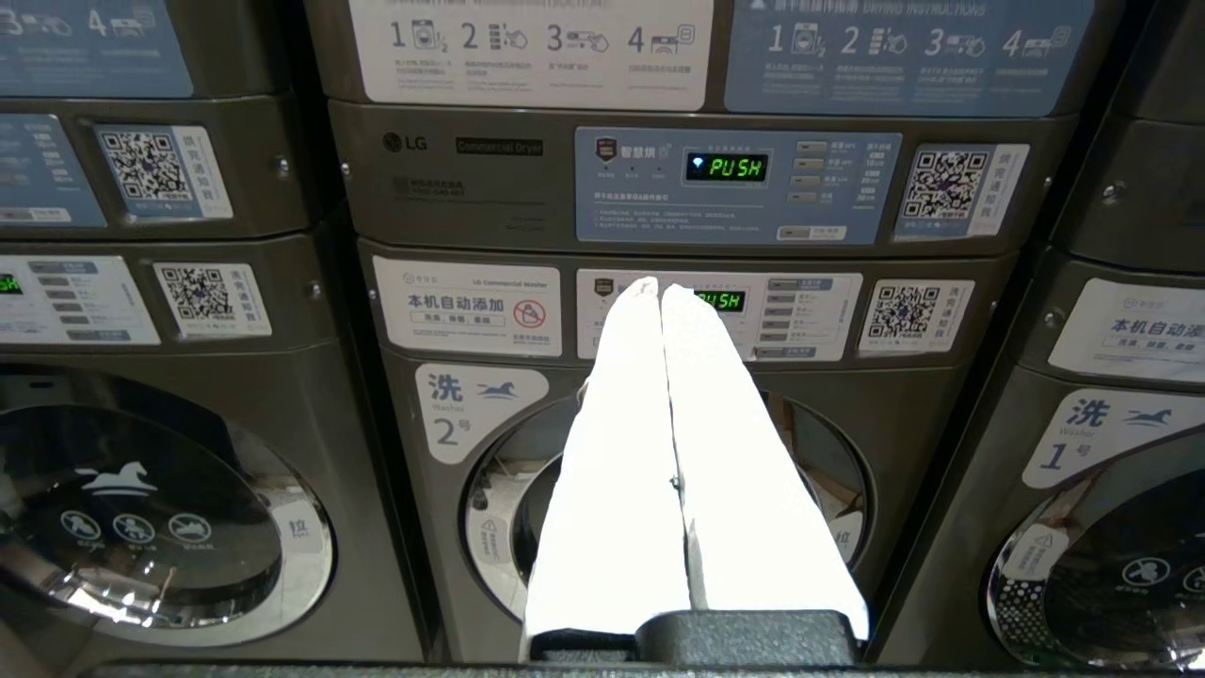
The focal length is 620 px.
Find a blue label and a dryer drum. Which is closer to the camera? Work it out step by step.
Blue label: pixel (830, 57), depth: about 48.6 cm
Dryer drum: pixel (508, 491), depth: about 77.8 cm
Comparison: 48.6 < 77.8
Closer to the camera: blue label
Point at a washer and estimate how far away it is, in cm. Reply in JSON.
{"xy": [1052, 573], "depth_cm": 79.6}
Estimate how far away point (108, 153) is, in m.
0.549
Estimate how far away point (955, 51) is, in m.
0.486
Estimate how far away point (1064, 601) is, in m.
0.826
